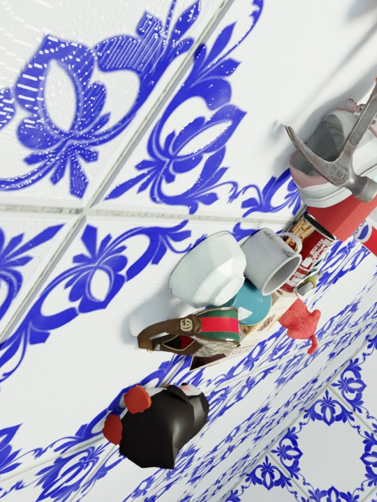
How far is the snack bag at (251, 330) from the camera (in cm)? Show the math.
Endpoints: (193, 369), (291, 291)
Real span ≈ 21.9 cm
Apparent span = sqrt((291 - 193)^2 + (369 - 291)^2) = 125 px
Focal length ≈ 640 px
Distance from the camera = focal length * real span / apparent span = 640 * 21.9 / 125 = 112.1 cm
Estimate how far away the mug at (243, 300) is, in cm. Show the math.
Endpoints: (218, 306), (271, 296)
Real span ≈ 8.4 cm
Apparent span = sqrt((271 - 218)^2 + (306 - 296)^2) = 54 px
Distance from the camera = focal length * real span / apparent span = 640 * 8.4 / 54 = 99.6 cm
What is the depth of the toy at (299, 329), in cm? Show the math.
Endpoints: (279, 318), (315, 350)
Real span ≈ 10.4 cm
Apparent span = sqrt((315 - 279)^2 + (350 - 318)^2) = 48 px
Distance from the camera = focal length * real span / apparent span = 640 * 10.4 / 48 = 138.7 cm
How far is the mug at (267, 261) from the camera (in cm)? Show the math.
Endpoints: (267, 228), (267, 295)
Real span ≈ 10.2 cm
Apparent span = 295 - 228 = 67 px
Distance from the camera = focal length * real span / apparent span = 640 * 10.2 / 67 = 97.4 cm
